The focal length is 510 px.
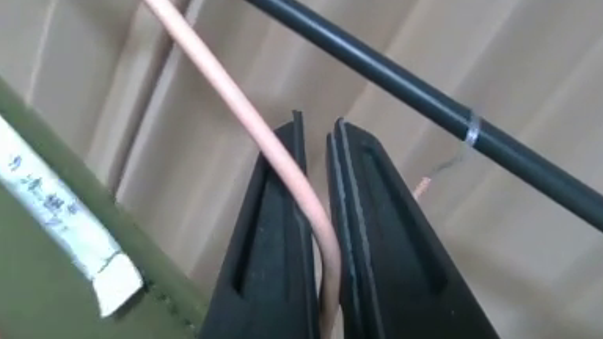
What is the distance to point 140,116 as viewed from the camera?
2.554 ft

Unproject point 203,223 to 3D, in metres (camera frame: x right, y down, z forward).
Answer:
(-0.164, 0.091, 0.852)

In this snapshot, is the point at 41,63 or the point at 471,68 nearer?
the point at 471,68

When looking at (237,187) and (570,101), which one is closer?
(570,101)

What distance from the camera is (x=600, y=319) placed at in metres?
0.73

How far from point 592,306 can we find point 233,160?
0.55 metres

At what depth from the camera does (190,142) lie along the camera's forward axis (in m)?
0.78

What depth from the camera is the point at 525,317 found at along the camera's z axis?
2.465 feet

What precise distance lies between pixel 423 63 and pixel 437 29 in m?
0.04

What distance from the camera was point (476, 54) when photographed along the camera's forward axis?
61.1 centimetres

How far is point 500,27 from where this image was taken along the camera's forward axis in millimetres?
590

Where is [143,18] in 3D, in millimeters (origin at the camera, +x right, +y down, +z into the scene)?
(-220, -211, 700)

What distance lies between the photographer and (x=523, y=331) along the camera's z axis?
2.502 feet

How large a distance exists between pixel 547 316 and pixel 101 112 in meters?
0.73

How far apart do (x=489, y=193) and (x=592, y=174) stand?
123 mm

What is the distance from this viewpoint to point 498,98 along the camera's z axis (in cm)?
62.8

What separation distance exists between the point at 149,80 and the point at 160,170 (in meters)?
0.15

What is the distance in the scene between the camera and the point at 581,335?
748 mm

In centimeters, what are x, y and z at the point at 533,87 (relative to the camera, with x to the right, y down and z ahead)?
(27.3, -9.7, 60.9)
